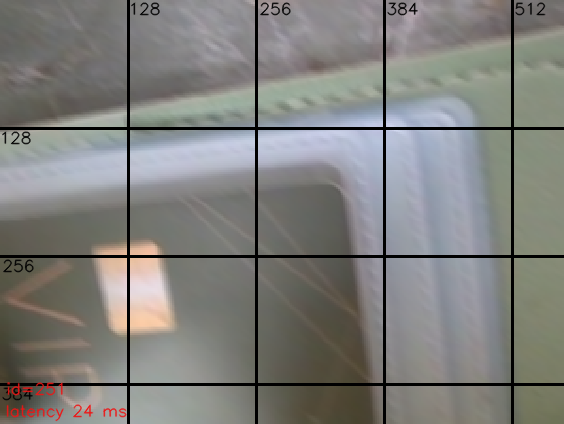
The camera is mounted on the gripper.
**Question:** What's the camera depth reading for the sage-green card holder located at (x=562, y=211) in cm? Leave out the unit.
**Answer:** 8

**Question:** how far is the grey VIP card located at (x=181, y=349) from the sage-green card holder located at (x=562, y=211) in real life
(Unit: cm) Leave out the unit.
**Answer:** 5

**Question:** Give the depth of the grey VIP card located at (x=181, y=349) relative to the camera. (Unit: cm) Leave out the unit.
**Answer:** 9

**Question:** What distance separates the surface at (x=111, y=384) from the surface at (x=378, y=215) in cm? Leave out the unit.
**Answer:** 4

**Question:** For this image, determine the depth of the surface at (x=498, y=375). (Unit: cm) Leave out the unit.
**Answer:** 8

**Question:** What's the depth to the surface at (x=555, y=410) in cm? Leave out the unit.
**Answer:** 8

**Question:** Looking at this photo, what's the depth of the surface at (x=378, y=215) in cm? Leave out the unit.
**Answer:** 8

